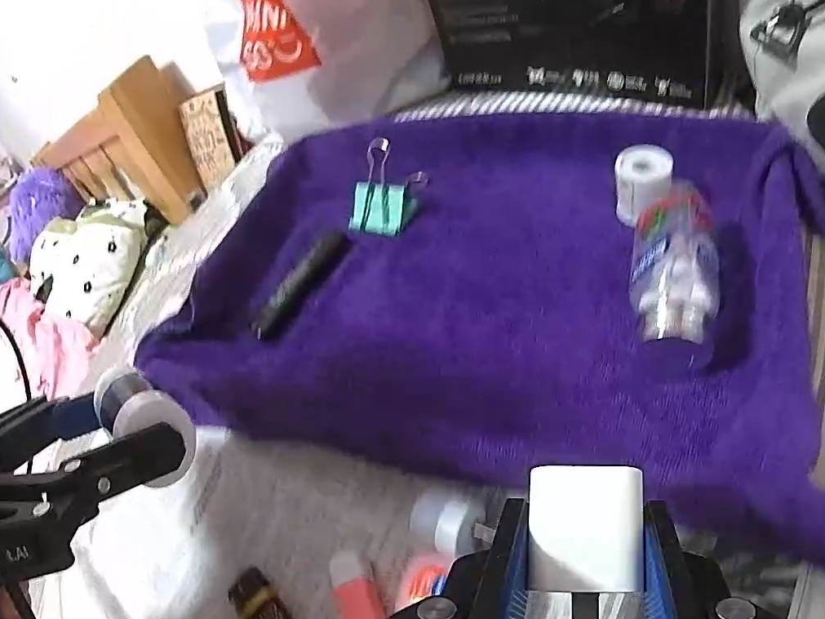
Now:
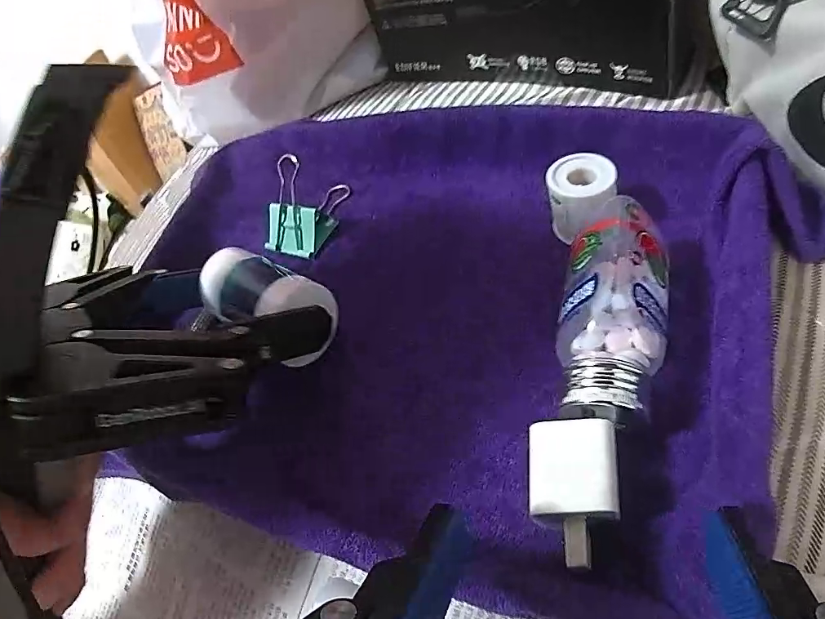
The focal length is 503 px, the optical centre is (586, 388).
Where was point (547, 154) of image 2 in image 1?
[609, 149]
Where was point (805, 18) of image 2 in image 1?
[820, 39]
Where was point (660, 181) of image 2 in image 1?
[706, 172]
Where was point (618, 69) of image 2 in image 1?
[662, 85]
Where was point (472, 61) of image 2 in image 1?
[530, 74]
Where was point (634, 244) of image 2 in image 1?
[695, 217]
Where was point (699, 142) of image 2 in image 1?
[737, 140]
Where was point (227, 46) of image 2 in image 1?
[308, 46]
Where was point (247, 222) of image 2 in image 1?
[324, 205]
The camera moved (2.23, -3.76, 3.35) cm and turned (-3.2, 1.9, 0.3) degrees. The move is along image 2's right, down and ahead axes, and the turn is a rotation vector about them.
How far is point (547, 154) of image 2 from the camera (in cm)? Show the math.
Match in image 1: (609, 149)
Lens distortion: too large to triangulate
Depth ≈ 22.2 cm
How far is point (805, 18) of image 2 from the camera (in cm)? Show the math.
Match in image 1: (820, 39)
Lens distortion: too large to triangulate
Depth ≈ 16.4 cm
